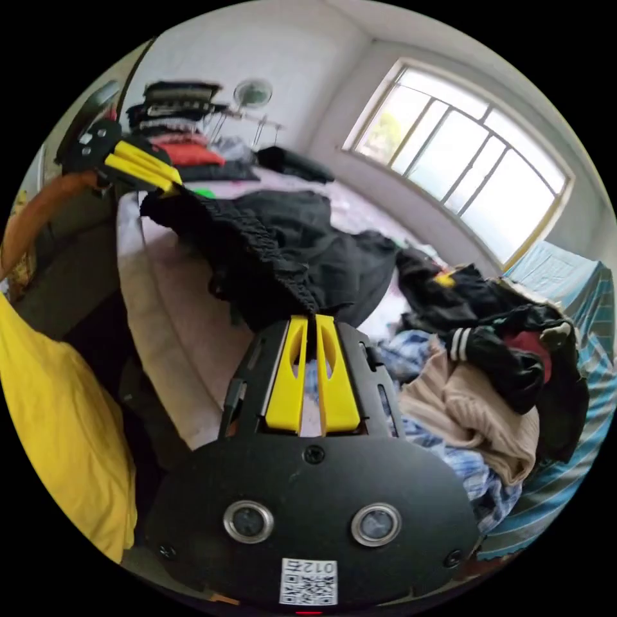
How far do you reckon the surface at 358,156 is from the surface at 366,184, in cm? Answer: 41.9
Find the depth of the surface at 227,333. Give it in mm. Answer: 249
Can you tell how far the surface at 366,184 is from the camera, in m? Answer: 1.859
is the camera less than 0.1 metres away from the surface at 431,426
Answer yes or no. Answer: no
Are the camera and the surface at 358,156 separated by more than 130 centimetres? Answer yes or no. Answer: yes
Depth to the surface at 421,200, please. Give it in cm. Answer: 154.4
